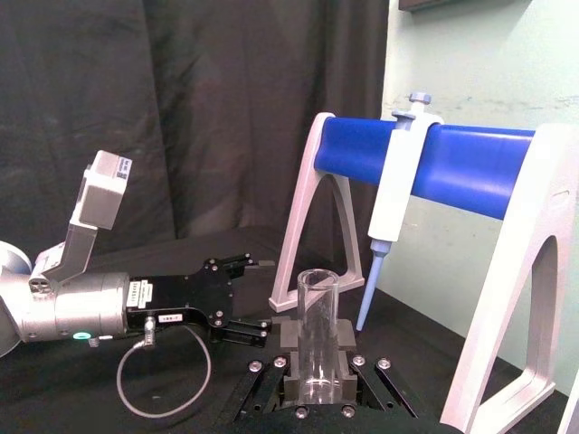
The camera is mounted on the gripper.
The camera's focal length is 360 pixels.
What depth would a depth sensor at the camera report for pixel (x=484, y=400)? Use centimeters.
Answer: 37.0 centimetres.
Depth to pixel (x=248, y=285), please. Use centimeters.
Answer: 58.5 centimetres.
Please report the distance between the lens and pixel (x=55, y=396). Use centimeters.
Answer: 36.6 centimetres.
